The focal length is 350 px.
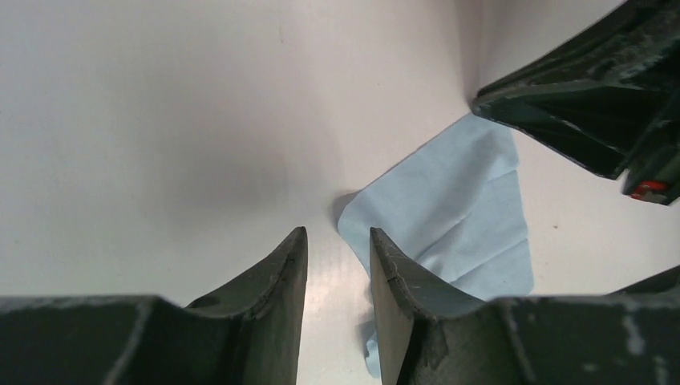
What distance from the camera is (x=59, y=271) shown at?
13.0 centimetres

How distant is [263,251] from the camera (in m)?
0.16

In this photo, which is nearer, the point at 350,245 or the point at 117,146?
the point at 117,146

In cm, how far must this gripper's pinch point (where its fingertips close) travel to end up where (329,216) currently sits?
2.6

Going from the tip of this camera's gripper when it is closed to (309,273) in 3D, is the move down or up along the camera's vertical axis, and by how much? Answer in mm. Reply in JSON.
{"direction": "down", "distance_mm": 21}

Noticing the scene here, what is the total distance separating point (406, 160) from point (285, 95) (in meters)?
0.07

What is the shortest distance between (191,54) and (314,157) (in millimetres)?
68

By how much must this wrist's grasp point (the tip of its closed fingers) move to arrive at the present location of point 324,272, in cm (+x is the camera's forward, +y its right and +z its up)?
(2.6, -0.7, -2.1)

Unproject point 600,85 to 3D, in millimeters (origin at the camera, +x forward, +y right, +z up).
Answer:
(130, 98, 42)

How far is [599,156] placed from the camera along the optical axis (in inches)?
6.58

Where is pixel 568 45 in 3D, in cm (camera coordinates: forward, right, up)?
(15.5, 10.2, 6.8)

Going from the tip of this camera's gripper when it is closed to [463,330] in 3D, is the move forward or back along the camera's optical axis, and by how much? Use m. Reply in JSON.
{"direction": "back", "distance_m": 0.105}

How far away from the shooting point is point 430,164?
0.647ft

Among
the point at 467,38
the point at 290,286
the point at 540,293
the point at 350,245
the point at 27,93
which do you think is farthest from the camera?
the point at 540,293

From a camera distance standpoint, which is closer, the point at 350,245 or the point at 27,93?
the point at 27,93

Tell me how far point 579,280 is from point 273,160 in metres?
0.26

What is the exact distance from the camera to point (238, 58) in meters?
0.15

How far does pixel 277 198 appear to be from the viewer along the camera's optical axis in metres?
0.16

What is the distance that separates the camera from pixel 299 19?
0.522 feet

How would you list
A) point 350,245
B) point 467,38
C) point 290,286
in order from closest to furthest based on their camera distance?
point 290,286, point 350,245, point 467,38

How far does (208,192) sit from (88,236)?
0.154 feet

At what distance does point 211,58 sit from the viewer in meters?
0.14

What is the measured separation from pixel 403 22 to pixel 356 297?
0.487 feet

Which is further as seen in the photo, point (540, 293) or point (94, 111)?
point (540, 293)

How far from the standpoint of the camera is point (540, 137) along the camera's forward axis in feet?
0.60

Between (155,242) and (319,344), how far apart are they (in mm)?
94

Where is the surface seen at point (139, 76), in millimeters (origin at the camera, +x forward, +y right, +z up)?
(135, -80, 47)
